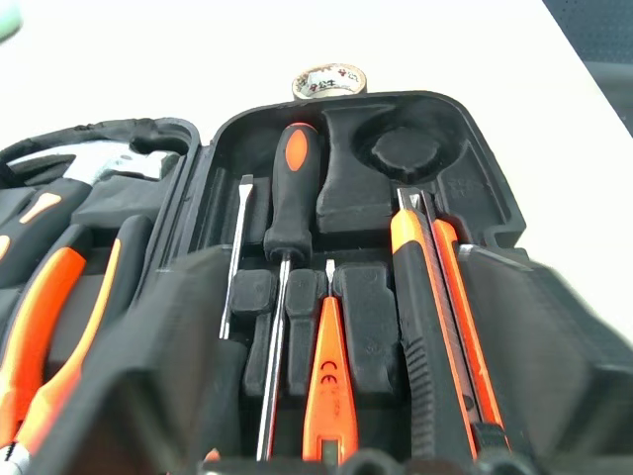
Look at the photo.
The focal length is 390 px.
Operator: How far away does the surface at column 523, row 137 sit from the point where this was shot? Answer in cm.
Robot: roughly 22.6 centimeters
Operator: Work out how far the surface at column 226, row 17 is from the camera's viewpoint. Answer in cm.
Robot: roughly 40.0 centimeters
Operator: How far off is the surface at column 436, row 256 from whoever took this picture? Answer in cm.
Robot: roughly 16.0 centimeters
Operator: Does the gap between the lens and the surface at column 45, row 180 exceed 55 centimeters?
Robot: no
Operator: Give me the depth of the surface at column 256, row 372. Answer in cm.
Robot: roughly 14.1 centimeters
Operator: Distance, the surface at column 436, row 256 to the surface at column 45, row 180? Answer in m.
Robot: roughly 0.225 meters
